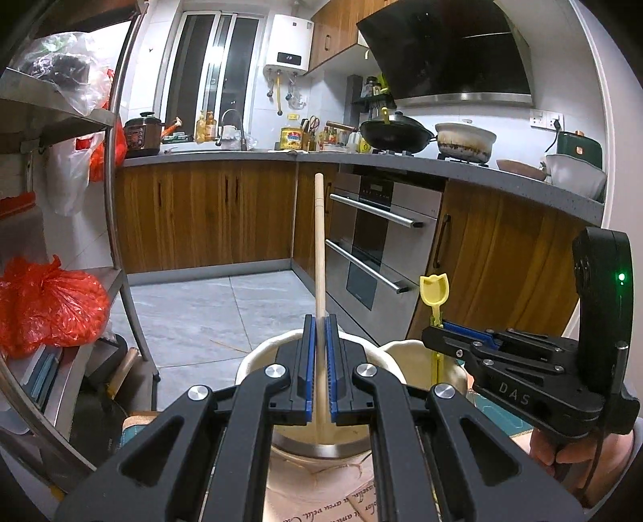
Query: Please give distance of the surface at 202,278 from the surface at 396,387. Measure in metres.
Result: About 1.586 m.
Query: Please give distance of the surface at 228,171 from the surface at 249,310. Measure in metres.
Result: About 0.790 m.
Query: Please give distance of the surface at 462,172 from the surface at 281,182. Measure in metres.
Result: About 1.155 m.
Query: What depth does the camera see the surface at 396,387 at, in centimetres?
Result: Roughly 7.1 cm from the viewpoint.
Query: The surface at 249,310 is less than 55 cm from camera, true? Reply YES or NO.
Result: NO
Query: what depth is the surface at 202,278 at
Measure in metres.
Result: About 1.460 m from the camera.
